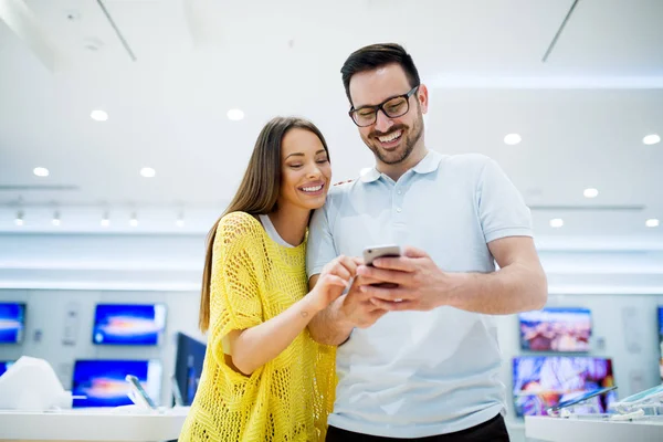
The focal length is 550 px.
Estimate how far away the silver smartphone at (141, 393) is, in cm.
305.7
